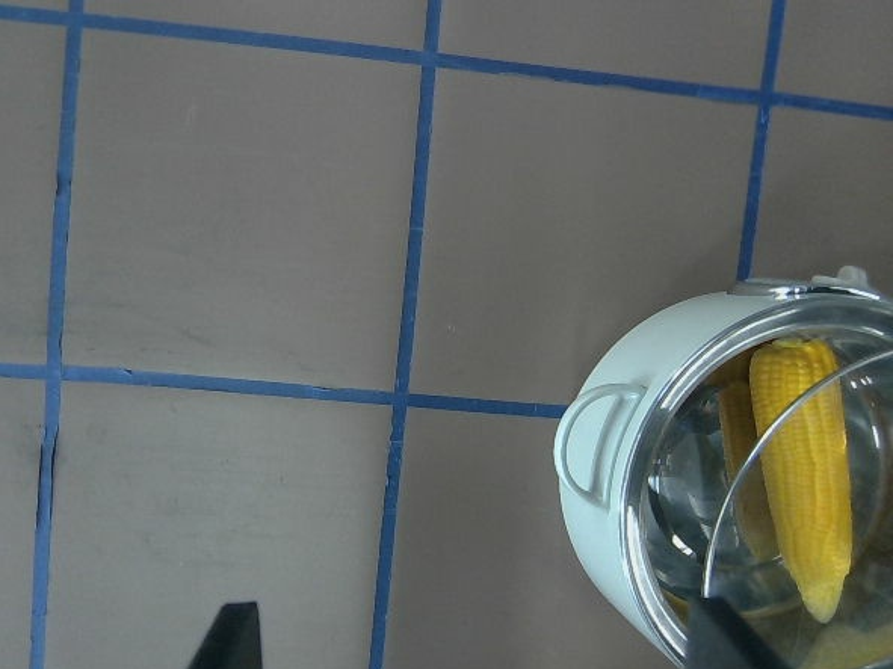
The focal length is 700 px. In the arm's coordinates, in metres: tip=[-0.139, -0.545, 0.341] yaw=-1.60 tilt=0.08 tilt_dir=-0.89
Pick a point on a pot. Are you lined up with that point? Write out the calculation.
Pot: at (624, 506)
Going straight down, the gripper lands at: (403, 418)
Error right in the image ≈ 0.113 m
Error up in the image ≈ -0.032 m
Image right, in the arm's axes = (cos(yaw), sin(yaw)) = (cos(-1.60), sin(-1.60)) = (-0.029, -1.000)
Image up, in the arm's axes = (-sin(yaw), cos(yaw)) = (1.000, -0.029)
Move = error right × image right + error up × image up = 0.113 × (-0.029, -1.000) + (-0.032) × (1.000, -0.029) = (-0.035, -0.112) m
Target = tip + move = (-0.139, -0.545) + (-0.035, -0.112) = (-0.174, -0.657) m
Distance to move = √((-0.035)² + (-0.112)²) = 0.117 m
Lined up (within 0.02 m)? 0.117 ≥ 0.02, so no
